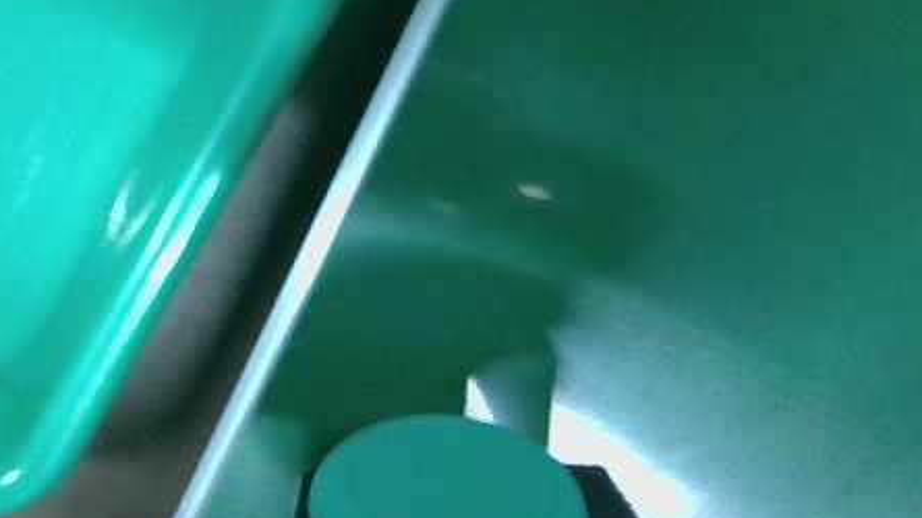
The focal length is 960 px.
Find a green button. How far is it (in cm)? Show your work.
Pixel: (429, 506)
Opposite edges: (309, 505), (585, 512)
Size in pixels = sqrt((585 - 309)^2 + (512 - 505)^2) = 276 px
True size: about 3.5 cm
Depth = focal length * true size / size in pixels = 960 * 3.5 / 276 = 12.2 cm
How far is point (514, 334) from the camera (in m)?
0.15
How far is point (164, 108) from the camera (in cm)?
21.2
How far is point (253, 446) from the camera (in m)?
0.16
